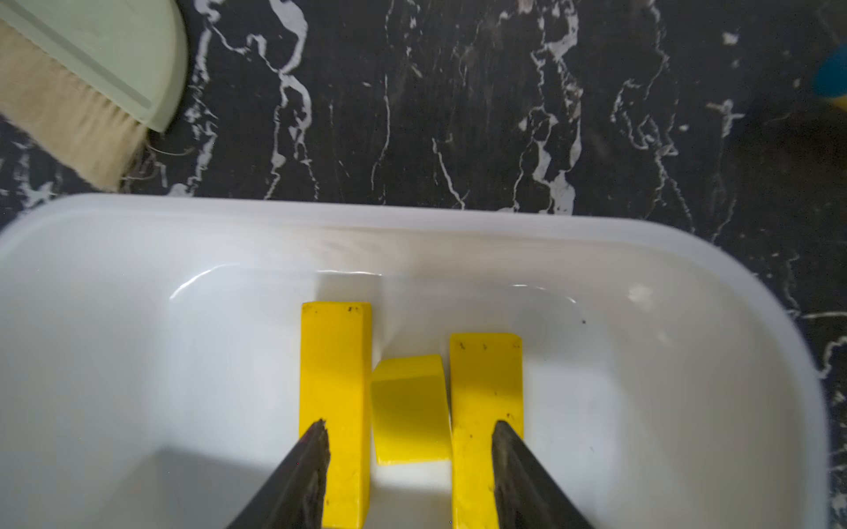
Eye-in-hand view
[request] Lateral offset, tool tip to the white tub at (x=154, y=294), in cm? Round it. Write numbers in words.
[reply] left: eleven centimetres
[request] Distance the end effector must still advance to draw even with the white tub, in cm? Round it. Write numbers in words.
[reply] four centimetres
